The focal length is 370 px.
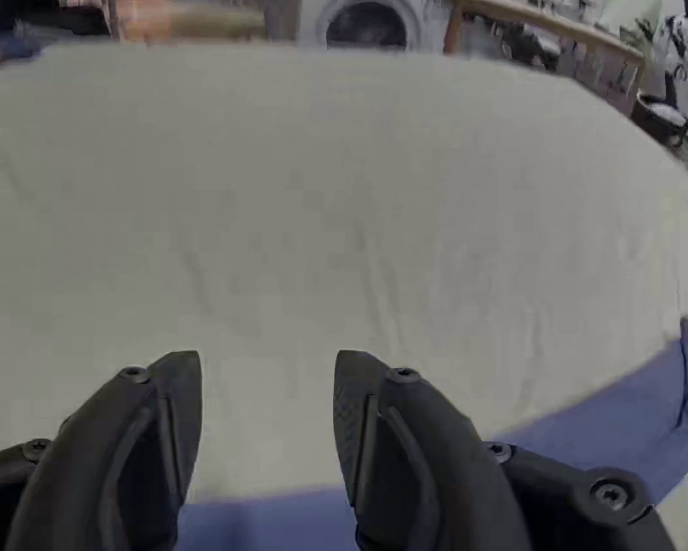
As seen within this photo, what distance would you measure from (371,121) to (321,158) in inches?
6.33

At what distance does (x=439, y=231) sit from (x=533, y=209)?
177 mm

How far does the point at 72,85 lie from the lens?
1.634 feet

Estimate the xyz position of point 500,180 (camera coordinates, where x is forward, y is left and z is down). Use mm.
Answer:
(520, -237, -128)

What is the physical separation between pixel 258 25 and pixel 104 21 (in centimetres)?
79.9

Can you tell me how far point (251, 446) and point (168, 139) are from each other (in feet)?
1.30

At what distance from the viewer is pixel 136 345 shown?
256 mm

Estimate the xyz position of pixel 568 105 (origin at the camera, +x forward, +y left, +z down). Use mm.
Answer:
(880, -666, -428)

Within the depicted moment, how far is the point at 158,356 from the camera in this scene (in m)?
0.26

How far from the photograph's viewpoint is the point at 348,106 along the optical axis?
598 mm

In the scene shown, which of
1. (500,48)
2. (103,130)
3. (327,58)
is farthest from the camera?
(500,48)

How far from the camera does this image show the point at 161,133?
17.29 inches

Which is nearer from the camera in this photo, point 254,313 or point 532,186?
point 254,313

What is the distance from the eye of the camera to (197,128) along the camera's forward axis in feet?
1.53

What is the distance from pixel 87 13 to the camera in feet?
3.72

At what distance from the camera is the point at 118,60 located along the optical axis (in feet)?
2.01

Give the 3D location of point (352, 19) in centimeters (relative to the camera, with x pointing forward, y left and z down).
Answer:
(126.5, -8.0, -101.6)

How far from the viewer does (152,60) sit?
63.5 cm

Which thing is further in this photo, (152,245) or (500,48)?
(500,48)

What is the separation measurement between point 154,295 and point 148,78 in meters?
0.52

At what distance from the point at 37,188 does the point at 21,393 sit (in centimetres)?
25.6

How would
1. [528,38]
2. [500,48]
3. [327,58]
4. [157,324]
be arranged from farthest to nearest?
1. [500,48]
2. [528,38]
3. [327,58]
4. [157,324]

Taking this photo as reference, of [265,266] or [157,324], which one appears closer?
[157,324]
